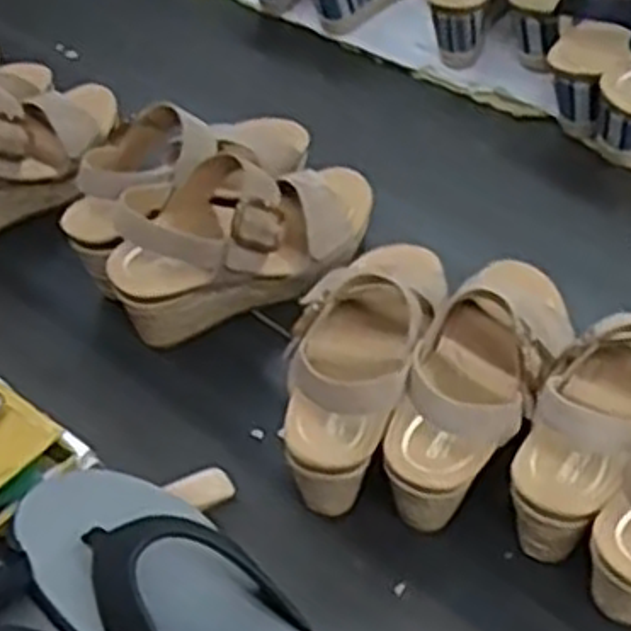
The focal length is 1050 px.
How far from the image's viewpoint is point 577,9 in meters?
0.916

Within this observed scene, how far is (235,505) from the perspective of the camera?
0.685 metres

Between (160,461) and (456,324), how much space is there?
23.3cm

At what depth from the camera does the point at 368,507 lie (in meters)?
0.702

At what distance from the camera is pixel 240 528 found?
2.213 feet

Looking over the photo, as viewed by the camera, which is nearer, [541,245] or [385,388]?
[385,388]

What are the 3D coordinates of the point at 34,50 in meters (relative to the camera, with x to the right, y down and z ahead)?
(-0.286, -0.271, 1.061)

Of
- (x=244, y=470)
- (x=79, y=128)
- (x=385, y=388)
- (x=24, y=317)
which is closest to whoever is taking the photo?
(x=385, y=388)

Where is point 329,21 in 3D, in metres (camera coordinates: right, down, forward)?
(0.014, -0.300, 1.078)

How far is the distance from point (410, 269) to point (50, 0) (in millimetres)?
608

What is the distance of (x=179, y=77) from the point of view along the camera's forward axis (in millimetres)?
1041

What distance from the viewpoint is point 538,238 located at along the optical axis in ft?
2.847

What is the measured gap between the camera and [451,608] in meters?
0.657

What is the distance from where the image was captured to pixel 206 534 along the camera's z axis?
58.6 cm

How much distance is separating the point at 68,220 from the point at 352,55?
1.364 ft

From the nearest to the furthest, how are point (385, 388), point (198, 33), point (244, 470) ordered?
point (385, 388) < point (244, 470) < point (198, 33)

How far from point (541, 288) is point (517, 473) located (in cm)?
19.3

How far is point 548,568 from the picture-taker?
672mm

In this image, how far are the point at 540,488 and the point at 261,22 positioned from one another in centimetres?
67.3

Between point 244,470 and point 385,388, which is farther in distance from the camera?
point 244,470

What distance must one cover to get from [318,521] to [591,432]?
7.65 inches

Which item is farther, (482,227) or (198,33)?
(198,33)

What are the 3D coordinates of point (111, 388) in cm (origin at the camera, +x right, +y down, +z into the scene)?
(-14.8, 5.3, 75.1)
